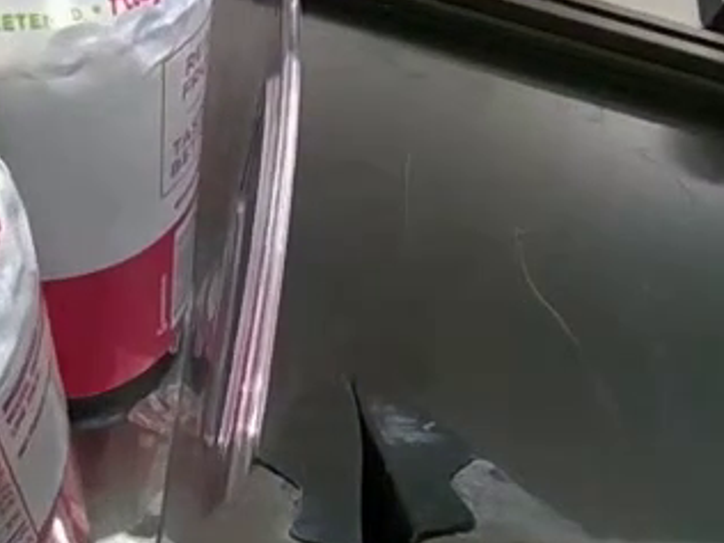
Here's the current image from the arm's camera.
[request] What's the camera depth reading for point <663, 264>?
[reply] 261 mm
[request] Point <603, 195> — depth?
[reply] 276 mm
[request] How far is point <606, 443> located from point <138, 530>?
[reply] 128 mm
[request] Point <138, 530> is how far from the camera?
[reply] 167 mm
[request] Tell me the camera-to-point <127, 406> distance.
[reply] 182 mm
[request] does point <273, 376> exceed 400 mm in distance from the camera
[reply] nope
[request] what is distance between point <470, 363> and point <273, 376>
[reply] 58 mm
